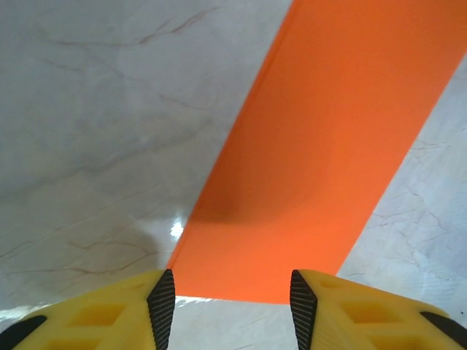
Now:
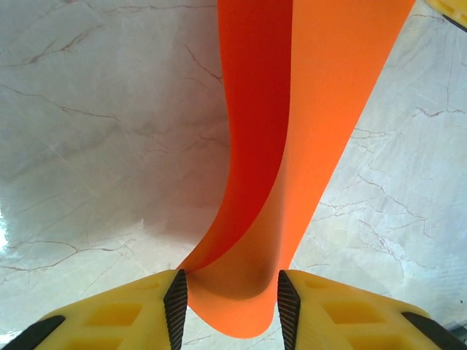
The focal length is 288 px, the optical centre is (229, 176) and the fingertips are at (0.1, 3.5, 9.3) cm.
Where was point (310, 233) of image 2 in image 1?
[356, 242]
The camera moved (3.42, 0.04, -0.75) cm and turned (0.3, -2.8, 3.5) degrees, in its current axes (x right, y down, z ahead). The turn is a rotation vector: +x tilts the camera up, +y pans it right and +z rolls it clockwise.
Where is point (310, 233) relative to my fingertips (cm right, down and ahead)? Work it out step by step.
Same point in image 1: (356, 242)
Lens distortion: small
Corrected for the turn = (356, 242) rotated by (-0.3, 2.8, -3.5) degrees = (377, 237)
Disparity in x = 377 - 310 = 67 px
Pixels from centre = 377 - 229 = 148 px
Depth = (focal length * move right - pixels from centre * move ahead) / disparity = (288 * 3.42 - 148 * (-0.75)) / 67 = (984.96 - (-111)) / 67 = 1095.96 / 67 = 16.4 cm
Right of the camera = (x - centre x) * depth / focal length = (310 - 229) * 16.4 / 288 = 4.6 cm
Down from the camera = (y - centre y) * depth / focal length = (233 - 176) * 16.4 / 288 = 3.2 cm
Offset = (right, down, depth) - fingertips = (4.6, 3.2, 16.4) - (0.1, 3.5, 9.3) = (4.5, -0.3, 7.1) cm
Would closing now pinch that exact spot? no
